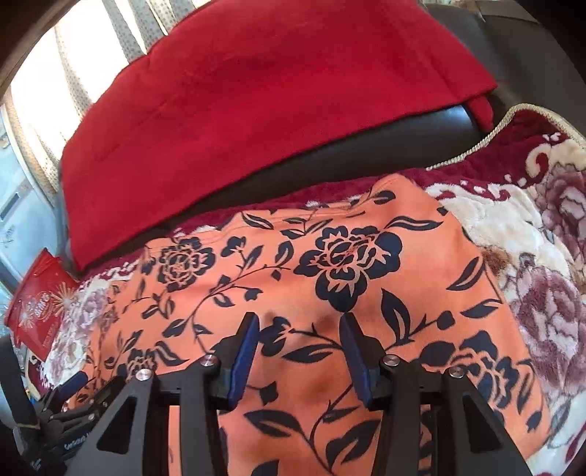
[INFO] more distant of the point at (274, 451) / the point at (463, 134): the point at (463, 134)
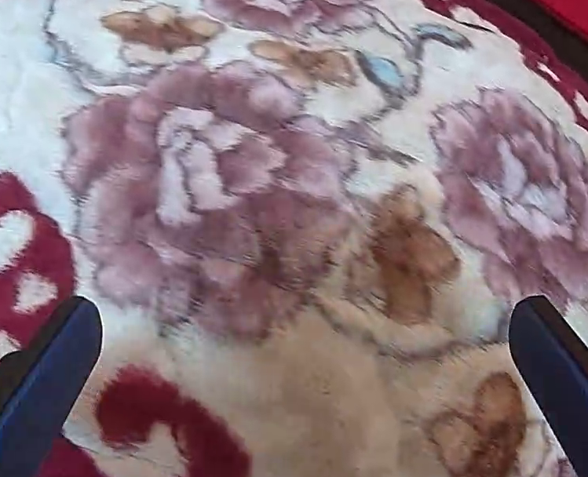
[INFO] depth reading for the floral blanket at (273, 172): 0.202m
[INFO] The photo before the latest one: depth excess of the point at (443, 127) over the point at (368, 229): 0.090m
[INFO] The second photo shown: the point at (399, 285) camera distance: 0.190m
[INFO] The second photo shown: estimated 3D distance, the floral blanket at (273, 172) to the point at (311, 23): 0.118m
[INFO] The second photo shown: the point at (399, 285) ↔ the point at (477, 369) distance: 0.050m
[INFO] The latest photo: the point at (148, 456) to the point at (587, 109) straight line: 0.330m
